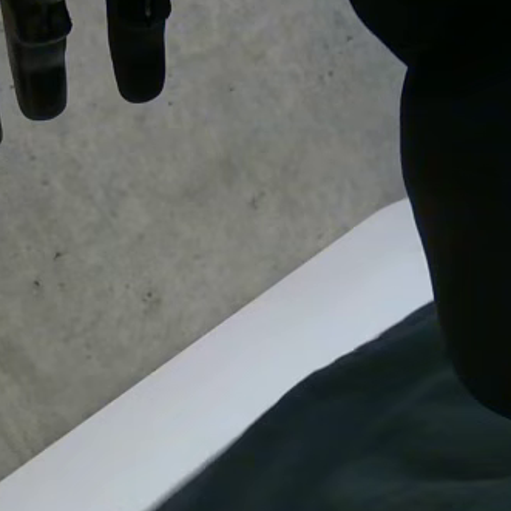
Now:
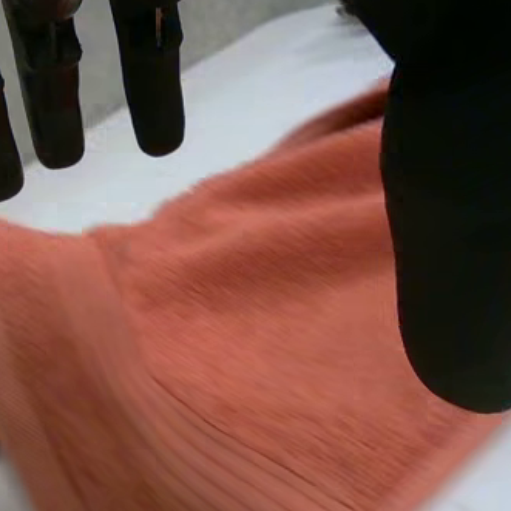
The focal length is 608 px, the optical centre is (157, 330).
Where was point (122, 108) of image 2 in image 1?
[240, 309]
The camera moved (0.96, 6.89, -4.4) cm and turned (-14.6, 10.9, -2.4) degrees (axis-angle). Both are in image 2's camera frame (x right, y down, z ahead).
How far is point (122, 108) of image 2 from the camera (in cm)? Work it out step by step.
Same point in image 1: (240, 309)
Lens distortion: small
With the camera's turn undone = (240, 309) rotated by (14.6, -10.9, 2.4) degrees = (128, 151)
Disparity in y = 151 - 108 = 43 px
Pixels from centre = 151 - 330 = -179 px
Depth = (focal length * move down - pixels from centre * move ahead) / disparity = (608 * 6.89 - (-179) * (-4.4)) / 43 = (4189.12 - 787.6) / 43 = 3401.52 / 43 = 79.1 cm
